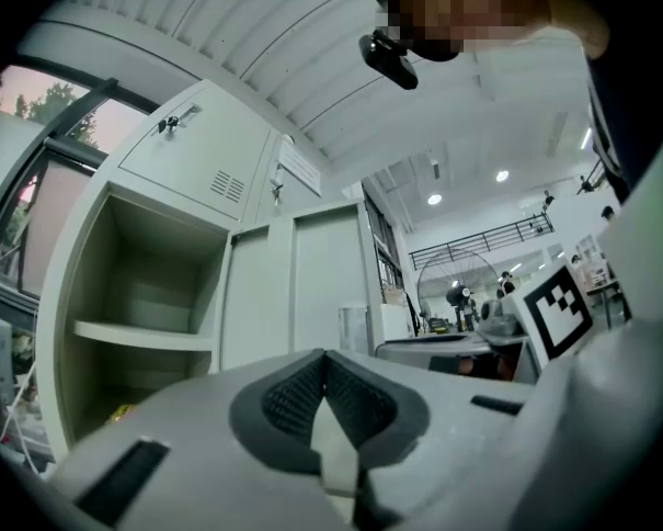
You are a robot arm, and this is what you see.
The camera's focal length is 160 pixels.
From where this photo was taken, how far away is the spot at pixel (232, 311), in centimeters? About 24.4 cm
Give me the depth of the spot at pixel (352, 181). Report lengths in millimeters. About 1676 mm
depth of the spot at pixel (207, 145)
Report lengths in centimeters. About 26.7 cm
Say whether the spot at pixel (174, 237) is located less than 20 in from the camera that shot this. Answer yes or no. Yes
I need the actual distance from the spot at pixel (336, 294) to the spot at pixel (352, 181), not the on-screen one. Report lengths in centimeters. About 175.8 cm
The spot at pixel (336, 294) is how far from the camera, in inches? About 8.2 in
